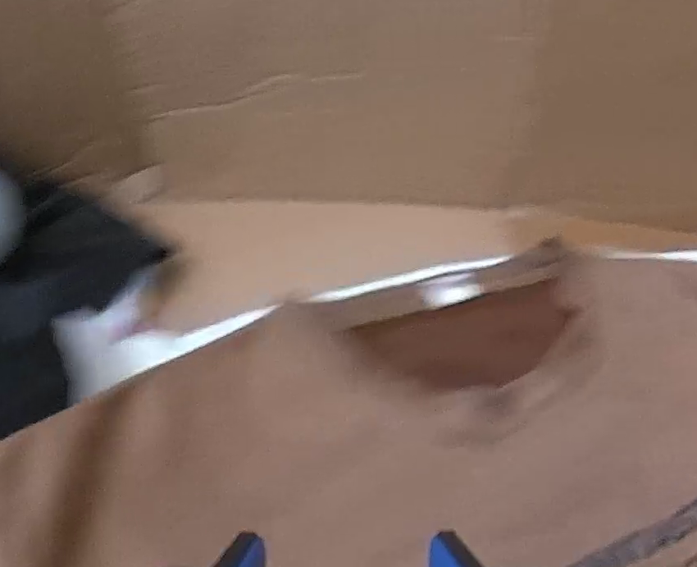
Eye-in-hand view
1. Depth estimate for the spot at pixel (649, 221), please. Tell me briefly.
It's 47.7cm away.
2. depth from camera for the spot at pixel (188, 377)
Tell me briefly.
Estimated at 32.2cm.
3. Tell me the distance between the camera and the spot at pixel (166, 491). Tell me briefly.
I'd say 28.4cm.
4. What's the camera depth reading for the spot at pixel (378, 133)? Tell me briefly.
45.9cm or so.
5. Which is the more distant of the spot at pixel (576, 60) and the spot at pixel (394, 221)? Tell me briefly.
Probably the spot at pixel (394, 221).
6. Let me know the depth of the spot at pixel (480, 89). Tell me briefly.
Maybe 43.7cm.
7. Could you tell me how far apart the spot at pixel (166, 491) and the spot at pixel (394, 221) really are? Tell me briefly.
Around 27.8cm.
